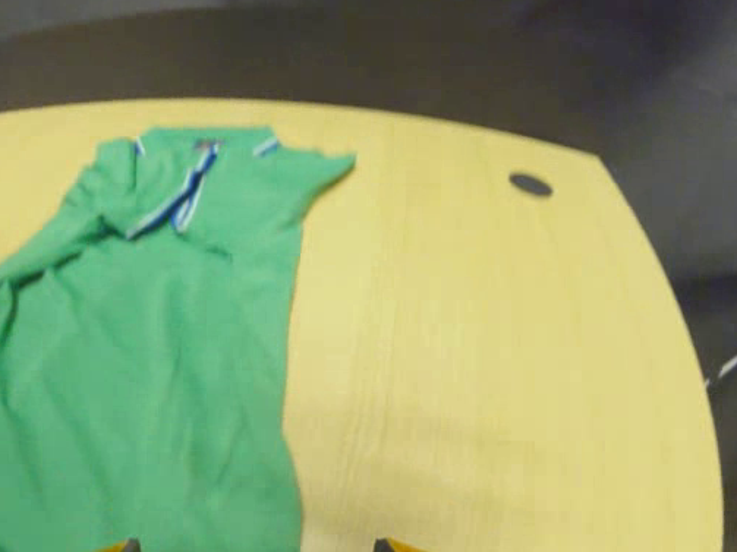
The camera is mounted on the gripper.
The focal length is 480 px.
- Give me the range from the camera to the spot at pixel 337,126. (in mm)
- The camera is 593 millimetres from the spot at pixel 337,126.
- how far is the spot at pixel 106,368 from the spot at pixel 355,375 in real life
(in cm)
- 16.9 centimetres
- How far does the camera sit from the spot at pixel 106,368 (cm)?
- I'd say 27.0 centimetres.
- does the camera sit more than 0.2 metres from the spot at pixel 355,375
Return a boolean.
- true
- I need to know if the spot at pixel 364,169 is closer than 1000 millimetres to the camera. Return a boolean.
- true
